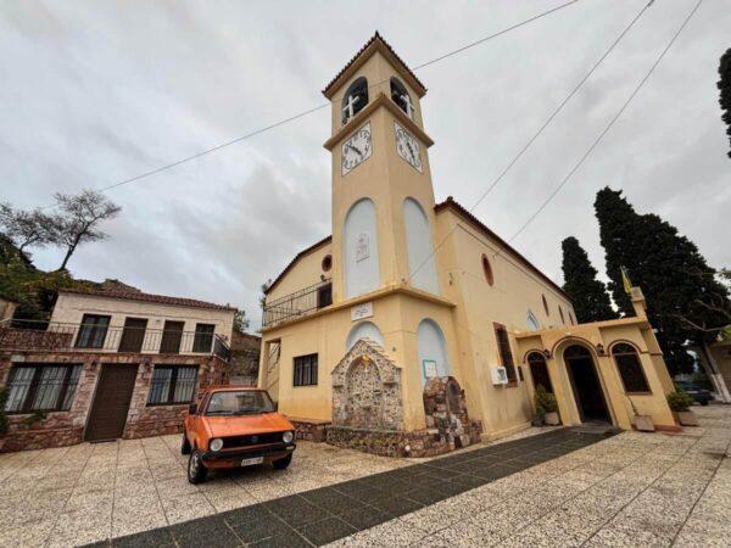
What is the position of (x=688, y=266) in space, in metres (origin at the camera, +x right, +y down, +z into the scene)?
(20.55, -0.50, 17.91)

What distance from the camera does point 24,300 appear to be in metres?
14.5

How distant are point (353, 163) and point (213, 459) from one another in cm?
1022

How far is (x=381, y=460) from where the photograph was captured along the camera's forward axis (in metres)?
6.52

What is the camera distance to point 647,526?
10.5 feet

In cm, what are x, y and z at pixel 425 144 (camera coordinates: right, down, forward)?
(273, -587, 1274)

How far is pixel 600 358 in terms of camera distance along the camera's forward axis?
10219 mm

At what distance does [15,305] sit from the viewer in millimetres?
14117

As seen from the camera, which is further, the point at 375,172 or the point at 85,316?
the point at 85,316

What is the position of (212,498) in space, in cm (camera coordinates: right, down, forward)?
(-235, 345, 432)

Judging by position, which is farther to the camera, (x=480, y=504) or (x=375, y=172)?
(x=375, y=172)

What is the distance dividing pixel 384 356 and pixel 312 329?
3796 mm

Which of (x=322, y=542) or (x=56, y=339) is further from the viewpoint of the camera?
(x=56, y=339)

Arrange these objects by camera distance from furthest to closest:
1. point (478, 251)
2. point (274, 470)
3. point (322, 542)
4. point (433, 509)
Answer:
point (478, 251) > point (274, 470) > point (433, 509) > point (322, 542)

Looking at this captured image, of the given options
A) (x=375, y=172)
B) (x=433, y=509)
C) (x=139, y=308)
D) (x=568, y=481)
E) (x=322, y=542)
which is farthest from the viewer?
(x=139, y=308)

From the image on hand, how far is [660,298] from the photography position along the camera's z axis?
18547mm

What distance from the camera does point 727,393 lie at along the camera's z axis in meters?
17.8

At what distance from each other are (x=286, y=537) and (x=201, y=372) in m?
12.1

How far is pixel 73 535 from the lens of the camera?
130 inches

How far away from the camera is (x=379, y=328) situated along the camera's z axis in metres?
8.46

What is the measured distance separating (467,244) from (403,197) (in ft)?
11.2

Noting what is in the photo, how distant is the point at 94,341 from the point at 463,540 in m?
17.7

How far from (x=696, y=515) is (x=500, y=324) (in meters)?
8.24
